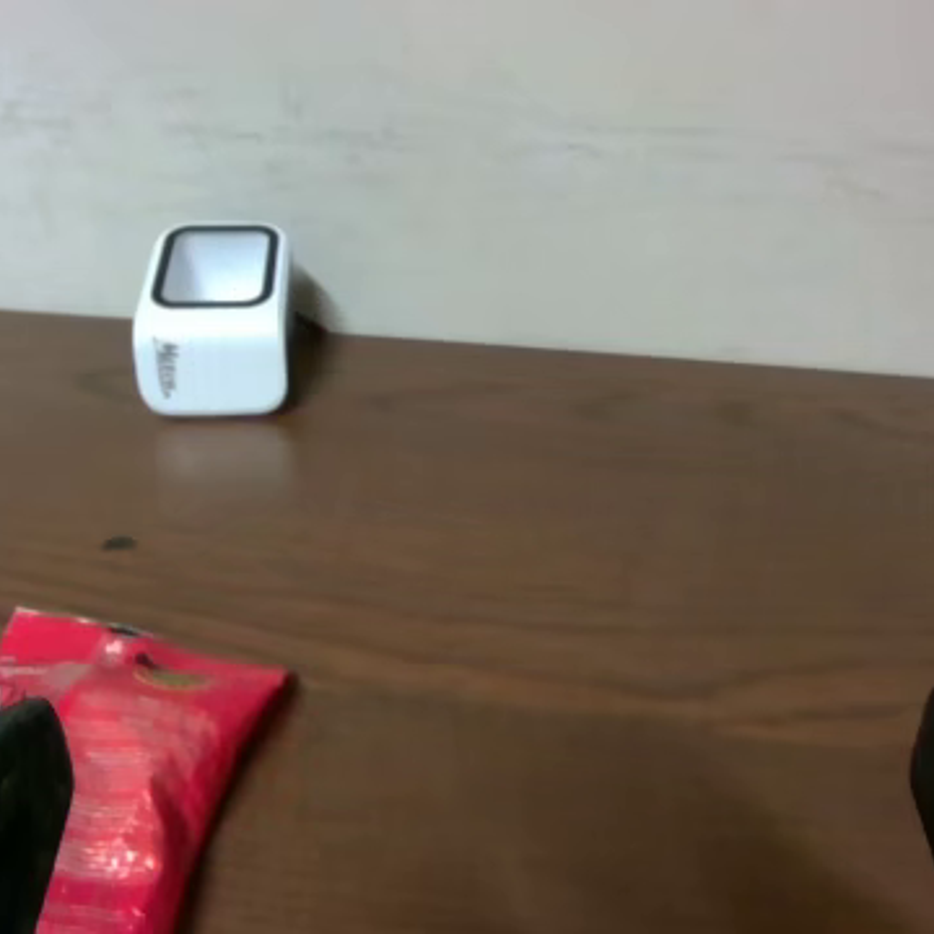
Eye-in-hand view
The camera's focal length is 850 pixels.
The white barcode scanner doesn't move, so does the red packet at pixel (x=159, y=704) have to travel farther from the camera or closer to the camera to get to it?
farther

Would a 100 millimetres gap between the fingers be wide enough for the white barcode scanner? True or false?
true

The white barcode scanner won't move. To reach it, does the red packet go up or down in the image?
up

